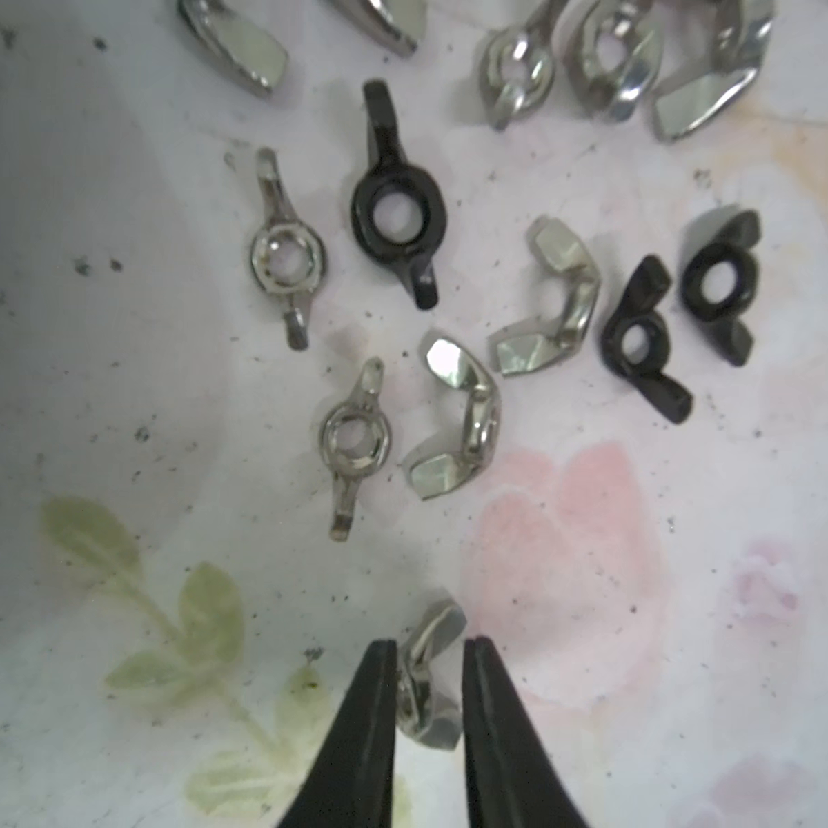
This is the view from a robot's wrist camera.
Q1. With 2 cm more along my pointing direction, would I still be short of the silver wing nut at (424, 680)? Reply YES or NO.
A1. NO

